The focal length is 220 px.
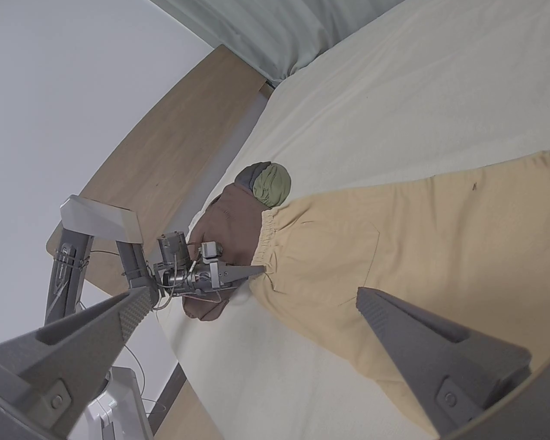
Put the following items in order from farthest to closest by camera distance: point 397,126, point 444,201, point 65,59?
1. point 65,59
2. point 397,126
3. point 444,201

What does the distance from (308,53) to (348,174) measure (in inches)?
41.49

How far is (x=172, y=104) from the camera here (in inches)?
37.94

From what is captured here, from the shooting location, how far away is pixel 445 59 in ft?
1.077

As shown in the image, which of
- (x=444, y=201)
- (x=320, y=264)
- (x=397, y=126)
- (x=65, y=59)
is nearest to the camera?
(x=444, y=201)

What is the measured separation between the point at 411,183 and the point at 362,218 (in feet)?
0.269

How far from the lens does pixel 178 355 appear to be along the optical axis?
502 mm

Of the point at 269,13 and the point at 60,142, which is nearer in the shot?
the point at 60,142

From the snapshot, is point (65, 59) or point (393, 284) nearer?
point (393, 284)

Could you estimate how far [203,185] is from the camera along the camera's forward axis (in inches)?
41.83

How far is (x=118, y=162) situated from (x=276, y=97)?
90.5cm

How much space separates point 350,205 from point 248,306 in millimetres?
267

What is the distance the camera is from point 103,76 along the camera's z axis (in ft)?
2.552

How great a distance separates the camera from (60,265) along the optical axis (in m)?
0.276

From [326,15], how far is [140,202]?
129.4 centimetres

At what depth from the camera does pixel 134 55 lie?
86.1 cm

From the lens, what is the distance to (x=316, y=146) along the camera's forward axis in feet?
1.833

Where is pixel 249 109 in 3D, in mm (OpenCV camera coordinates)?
(-147, -661, 1237)

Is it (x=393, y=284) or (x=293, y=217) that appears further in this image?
(x=293, y=217)

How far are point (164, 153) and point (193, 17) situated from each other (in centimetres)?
91.5

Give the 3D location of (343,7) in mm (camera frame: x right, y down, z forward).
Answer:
(366, -996, 764)

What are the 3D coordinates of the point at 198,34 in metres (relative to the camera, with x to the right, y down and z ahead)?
(-0.472, -1.169, 1.071)

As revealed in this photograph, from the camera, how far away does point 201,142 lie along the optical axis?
3.435ft
